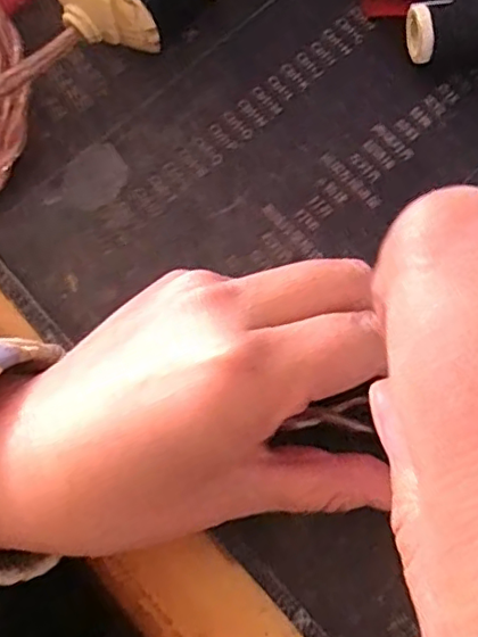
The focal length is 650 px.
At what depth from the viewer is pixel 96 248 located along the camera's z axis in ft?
0.829

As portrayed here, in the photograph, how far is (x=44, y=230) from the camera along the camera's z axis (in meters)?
0.255

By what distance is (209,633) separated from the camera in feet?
0.732

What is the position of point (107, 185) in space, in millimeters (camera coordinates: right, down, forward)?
(-50, -52, 258)

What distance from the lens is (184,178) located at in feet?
0.835

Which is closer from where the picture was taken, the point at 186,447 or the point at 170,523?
the point at 186,447

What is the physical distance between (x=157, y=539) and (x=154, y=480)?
3.0cm

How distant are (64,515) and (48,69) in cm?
17.2

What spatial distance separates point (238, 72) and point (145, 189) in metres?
0.061

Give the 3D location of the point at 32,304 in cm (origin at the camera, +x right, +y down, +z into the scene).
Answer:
(-7.5, -0.5, 25.0)

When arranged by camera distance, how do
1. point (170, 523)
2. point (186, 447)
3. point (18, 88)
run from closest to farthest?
point (186, 447) → point (170, 523) → point (18, 88)

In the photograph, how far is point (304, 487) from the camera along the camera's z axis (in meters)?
0.195

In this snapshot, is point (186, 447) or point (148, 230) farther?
point (148, 230)

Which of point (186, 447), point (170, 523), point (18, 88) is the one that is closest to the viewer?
point (186, 447)

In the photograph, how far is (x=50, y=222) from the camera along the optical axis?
0.256 metres

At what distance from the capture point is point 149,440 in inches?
6.50

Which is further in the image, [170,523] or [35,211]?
[35,211]

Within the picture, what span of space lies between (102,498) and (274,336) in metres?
0.062

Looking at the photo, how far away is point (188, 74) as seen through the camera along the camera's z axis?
0.265 m

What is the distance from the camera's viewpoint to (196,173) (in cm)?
25.4

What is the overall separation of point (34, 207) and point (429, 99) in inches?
6.30

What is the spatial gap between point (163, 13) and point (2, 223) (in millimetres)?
101

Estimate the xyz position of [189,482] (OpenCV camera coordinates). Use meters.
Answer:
(-0.012, 0.044, 0.176)
